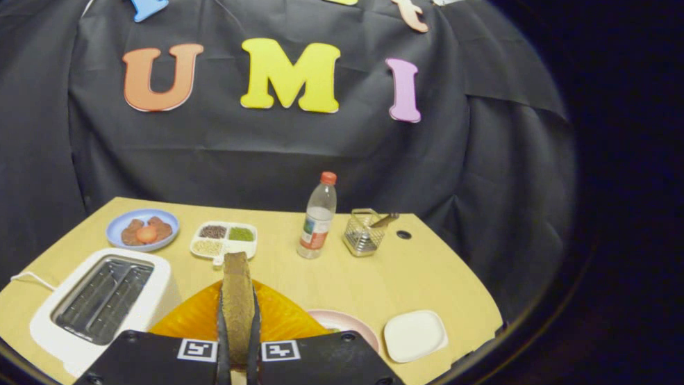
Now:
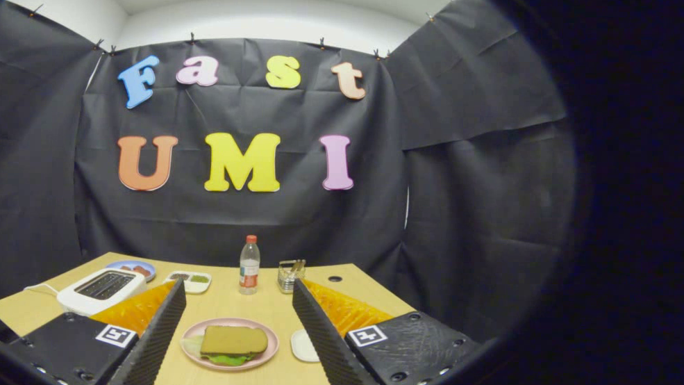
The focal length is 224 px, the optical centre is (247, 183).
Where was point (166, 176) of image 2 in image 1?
[188, 90]
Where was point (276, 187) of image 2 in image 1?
[334, 107]
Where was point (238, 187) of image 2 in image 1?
[286, 104]
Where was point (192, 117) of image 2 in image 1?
[222, 22]
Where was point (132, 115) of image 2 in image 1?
[142, 28]
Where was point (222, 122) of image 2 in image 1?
[264, 28]
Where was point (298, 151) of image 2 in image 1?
[361, 69]
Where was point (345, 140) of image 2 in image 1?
[413, 67]
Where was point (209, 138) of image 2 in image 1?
[247, 44]
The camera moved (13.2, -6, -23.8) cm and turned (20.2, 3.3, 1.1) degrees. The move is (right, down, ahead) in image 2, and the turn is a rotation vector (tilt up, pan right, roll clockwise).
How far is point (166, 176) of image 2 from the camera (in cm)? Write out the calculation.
Match in image 1: (188, 90)
Lens distortion: too large to triangulate
Depth by eye ≈ 102.3 cm
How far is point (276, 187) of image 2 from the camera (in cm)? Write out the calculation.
Match in image 1: (334, 107)
Lens distortion: too large to triangulate
Depth by eye ≈ 104.4 cm
